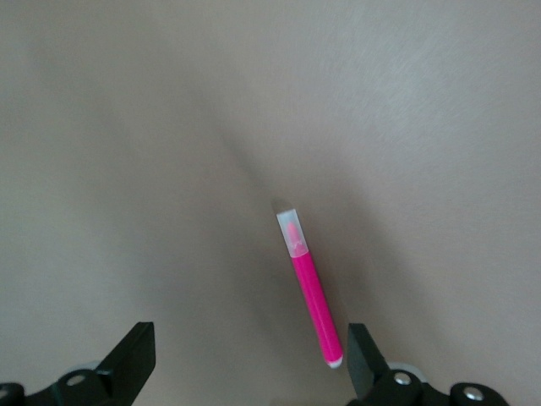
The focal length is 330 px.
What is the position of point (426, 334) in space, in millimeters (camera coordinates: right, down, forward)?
(121, 101, 257)

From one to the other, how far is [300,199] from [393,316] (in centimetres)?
12.0

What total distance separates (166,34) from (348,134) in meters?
0.163

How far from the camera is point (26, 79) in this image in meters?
0.295

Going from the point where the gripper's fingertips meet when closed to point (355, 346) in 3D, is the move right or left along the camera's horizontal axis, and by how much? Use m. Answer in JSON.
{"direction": "right", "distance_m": 0.044}

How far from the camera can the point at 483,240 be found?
0.764ft

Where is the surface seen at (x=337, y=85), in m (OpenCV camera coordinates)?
(0.046, -0.087, 0.235)

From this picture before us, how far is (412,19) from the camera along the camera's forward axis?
21.5 centimetres

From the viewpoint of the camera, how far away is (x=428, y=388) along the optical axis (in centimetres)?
10.5

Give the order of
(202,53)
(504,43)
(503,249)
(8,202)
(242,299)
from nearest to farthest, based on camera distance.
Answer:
(504,43) → (503,249) → (202,53) → (242,299) → (8,202)

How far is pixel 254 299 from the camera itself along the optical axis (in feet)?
0.941

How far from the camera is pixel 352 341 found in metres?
0.140

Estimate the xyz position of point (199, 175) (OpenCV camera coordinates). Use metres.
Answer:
(-0.061, -0.026, 0.274)

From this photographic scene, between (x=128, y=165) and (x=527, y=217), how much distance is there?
1.024ft

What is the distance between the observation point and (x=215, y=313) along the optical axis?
0.299 meters

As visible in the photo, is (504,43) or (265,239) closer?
(504,43)

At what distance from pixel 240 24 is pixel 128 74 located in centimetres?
10.4

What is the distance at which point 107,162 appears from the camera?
29.3 centimetres

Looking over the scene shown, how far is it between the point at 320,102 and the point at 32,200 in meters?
0.295

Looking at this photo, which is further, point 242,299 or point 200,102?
point 242,299

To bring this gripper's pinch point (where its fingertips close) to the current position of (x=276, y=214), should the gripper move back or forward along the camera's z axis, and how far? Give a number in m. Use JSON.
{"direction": "forward", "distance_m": 0.101}

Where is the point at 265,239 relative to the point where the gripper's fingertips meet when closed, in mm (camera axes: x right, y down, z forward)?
(4, -35, 108)

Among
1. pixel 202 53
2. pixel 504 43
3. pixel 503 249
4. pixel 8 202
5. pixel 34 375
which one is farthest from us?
pixel 34 375

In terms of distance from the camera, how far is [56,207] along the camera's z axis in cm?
31.8

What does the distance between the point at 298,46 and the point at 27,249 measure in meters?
0.333

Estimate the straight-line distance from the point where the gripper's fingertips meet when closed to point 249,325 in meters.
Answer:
0.137

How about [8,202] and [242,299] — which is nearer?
[242,299]
